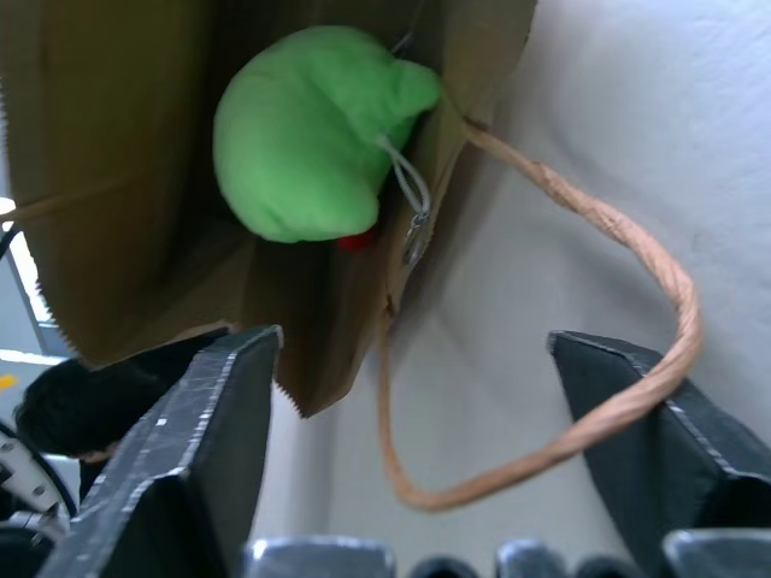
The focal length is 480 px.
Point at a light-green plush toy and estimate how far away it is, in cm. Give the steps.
Position in the image: (306, 113)
Edges: (260, 235), (363, 32)
Size in the image = √((363 − 260)² + (235 − 32)²) = 228 px
Actual size ≈ 8.1 cm
Distance from the camera = focal length × actual size / size in the image = 480 × 8.1 / 228 = 17.1 cm
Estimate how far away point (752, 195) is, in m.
0.085
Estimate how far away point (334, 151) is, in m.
0.164
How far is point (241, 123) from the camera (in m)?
0.163
